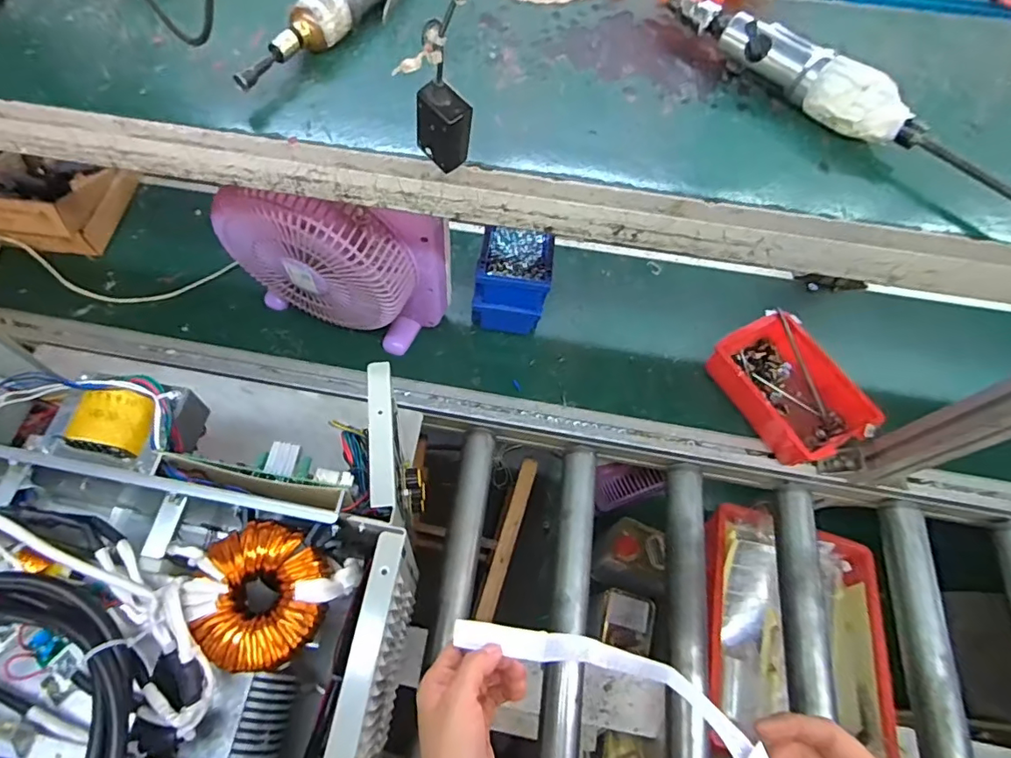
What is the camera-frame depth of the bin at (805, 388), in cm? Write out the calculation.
Edge pixels: (738, 328), (838, 452)
Real span parallel to the image plane ≈ 22.9 cm
Span in pixels = √((838 − 738)² + (452 − 328)²) = 159 px
Focal length ≈ 530 px
Distance from the camera = focal length × real span / span in pixels = 530 × 22.9 / 159 = 76.3 cm
